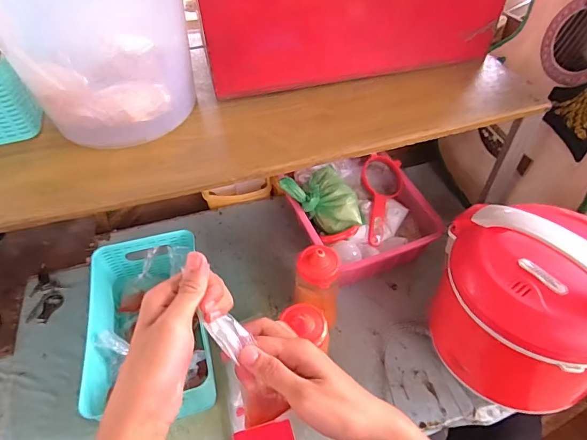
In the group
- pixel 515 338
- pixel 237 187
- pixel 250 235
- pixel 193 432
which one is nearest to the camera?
pixel 515 338

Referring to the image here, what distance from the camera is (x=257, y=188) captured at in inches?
35.65

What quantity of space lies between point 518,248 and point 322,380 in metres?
0.319

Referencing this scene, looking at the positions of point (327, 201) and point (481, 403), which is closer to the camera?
point (481, 403)

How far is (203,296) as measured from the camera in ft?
1.035

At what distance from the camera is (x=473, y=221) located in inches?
21.39

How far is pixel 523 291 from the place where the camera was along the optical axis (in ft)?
1.499

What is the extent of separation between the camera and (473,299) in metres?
0.489

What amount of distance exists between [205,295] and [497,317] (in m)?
0.342

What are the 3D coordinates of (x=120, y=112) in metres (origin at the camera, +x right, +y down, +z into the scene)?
(-0.224, -0.138, 0.520)

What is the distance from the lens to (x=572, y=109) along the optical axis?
60.3 cm

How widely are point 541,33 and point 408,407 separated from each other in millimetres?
609

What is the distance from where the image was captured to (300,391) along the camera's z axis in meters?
0.311

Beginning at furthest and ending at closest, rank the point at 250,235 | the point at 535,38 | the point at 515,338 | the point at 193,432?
the point at 250,235
the point at 535,38
the point at 193,432
the point at 515,338

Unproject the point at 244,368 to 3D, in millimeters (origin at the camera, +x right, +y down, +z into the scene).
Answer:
(-41, 123, 332)

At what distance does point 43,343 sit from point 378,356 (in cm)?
55.6

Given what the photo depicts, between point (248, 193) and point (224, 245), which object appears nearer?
point (224, 245)

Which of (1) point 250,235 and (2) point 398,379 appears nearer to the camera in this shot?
(2) point 398,379

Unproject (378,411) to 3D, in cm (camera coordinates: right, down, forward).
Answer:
(6.8, 15.4, 32.4)

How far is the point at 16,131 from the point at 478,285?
0.637 meters

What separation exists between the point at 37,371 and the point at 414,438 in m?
0.604

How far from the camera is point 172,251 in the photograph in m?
0.658

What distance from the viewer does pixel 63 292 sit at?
28.85 inches
